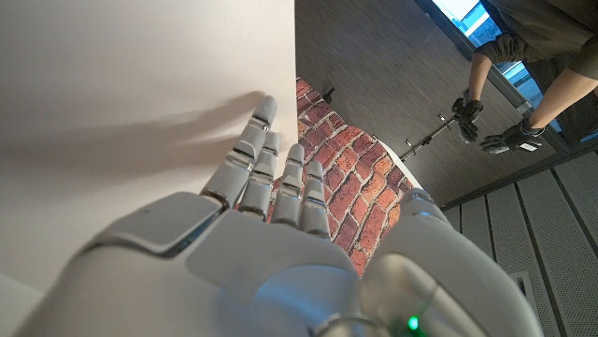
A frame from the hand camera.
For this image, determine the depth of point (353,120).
Around 188.0 cm
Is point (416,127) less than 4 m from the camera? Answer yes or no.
Yes
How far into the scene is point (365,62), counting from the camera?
Around 162.2 cm
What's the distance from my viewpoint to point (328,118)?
Around 84.8 cm
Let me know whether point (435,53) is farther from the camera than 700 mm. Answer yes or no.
Yes
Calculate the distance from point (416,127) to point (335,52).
Around 85.7 cm
